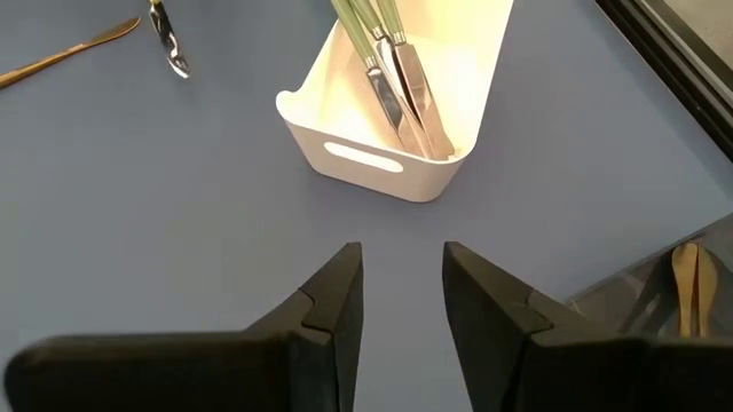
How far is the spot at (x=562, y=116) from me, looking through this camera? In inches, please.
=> 13.5in.
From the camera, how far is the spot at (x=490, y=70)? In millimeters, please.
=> 268mm.
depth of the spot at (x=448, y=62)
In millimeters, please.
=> 369mm.
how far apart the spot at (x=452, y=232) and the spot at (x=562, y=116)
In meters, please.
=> 0.160m.
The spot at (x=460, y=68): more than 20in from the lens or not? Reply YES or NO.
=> NO.
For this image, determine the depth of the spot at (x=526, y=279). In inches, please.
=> 11.2in.
